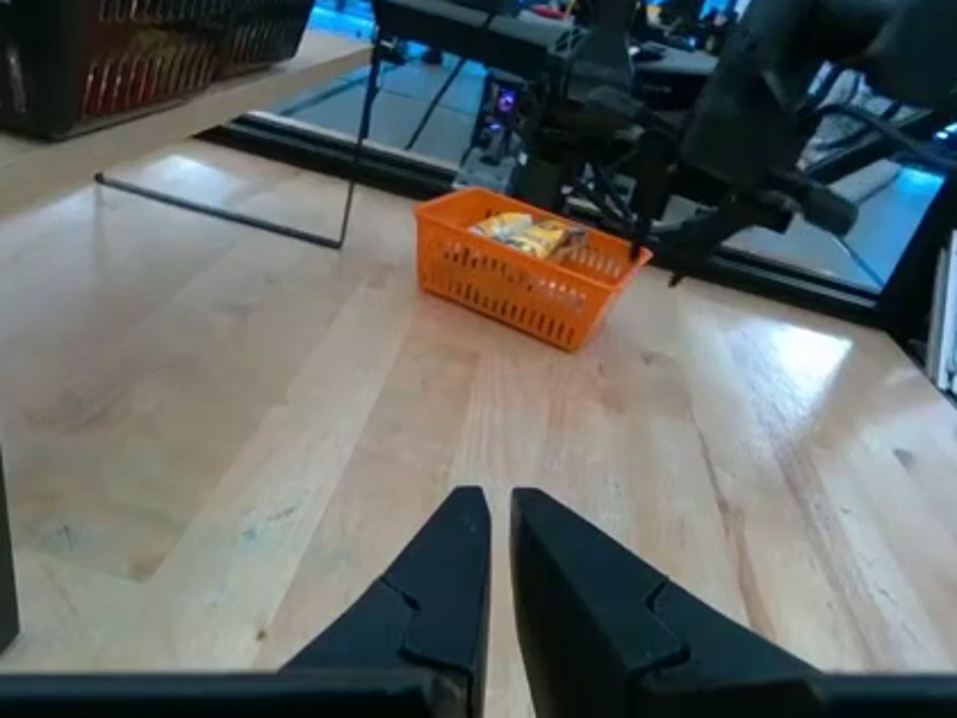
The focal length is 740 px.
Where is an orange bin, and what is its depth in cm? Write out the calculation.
Pixel: (550, 297)
Opposite edges: (417, 221), (613, 302)
Apparent size = √((613 − 417)² + (302 − 221)²) = 212 px
Real size ≈ 14.7 cm
Distance = focal length × real size ÷ apparent size = 740 × 14.7 ÷ 212 = 51.3 cm
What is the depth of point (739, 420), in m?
0.490
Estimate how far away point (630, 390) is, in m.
0.490
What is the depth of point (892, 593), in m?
0.365
